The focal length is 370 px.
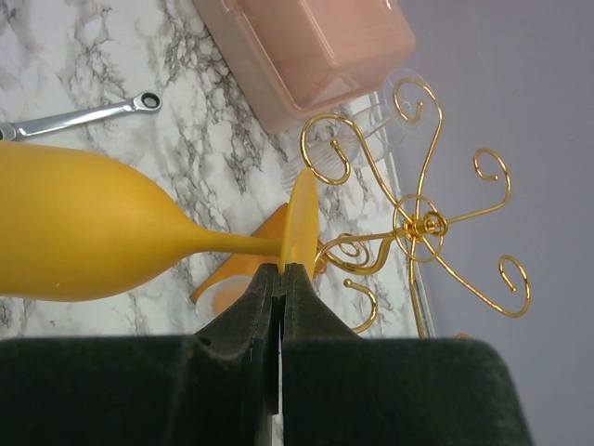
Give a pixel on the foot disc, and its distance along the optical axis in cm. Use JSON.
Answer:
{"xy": [301, 218], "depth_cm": 16.2}

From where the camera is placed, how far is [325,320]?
3.44 inches

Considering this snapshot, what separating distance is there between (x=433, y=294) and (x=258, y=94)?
0.502m

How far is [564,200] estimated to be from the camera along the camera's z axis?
502 mm

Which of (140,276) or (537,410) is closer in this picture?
(140,276)

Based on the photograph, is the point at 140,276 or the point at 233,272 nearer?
the point at 140,276

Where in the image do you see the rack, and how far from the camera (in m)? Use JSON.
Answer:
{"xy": [418, 222], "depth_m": 0.296}

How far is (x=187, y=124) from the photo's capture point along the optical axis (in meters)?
0.562

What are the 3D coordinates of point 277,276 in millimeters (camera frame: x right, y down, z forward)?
(-7, 18, 125)

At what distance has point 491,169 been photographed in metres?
0.588

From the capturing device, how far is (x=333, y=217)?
2.167ft

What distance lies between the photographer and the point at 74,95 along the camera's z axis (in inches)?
19.38

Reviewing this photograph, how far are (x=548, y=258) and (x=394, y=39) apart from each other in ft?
1.275

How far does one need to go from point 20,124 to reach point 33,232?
1.313ft

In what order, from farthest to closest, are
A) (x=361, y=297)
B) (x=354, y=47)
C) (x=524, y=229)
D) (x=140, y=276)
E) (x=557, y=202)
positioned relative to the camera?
(x=361, y=297) → (x=524, y=229) → (x=557, y=202) → (x=354, y=47) → (x=140, y=276)

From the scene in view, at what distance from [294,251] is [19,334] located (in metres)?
0.425

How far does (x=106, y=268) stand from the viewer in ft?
0.532

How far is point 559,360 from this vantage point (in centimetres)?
53.6

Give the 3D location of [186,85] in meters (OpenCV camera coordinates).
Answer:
(-0.180, -0.220, 0.575)
